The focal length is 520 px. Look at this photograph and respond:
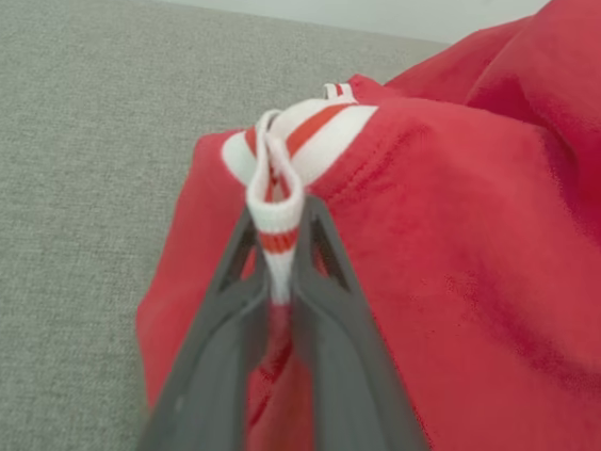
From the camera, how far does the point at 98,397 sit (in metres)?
0.147

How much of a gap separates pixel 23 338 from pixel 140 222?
58 millimetres

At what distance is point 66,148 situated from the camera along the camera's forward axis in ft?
0.693

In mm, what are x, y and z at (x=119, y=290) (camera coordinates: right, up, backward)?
(-61, -22, -170)

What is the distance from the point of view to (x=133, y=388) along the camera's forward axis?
0.150m

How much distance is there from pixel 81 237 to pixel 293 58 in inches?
7.32

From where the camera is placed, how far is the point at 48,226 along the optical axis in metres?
0.182

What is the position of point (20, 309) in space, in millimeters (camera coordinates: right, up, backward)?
(-89, -27, -158)

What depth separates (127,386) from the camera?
0.494ft

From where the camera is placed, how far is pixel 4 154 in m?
0.202

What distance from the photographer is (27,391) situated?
14.3 cm

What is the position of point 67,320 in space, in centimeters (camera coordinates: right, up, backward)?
(-7.4, -3.0, -15.9)

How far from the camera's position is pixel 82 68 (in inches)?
10.21

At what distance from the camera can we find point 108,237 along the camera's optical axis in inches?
7.21
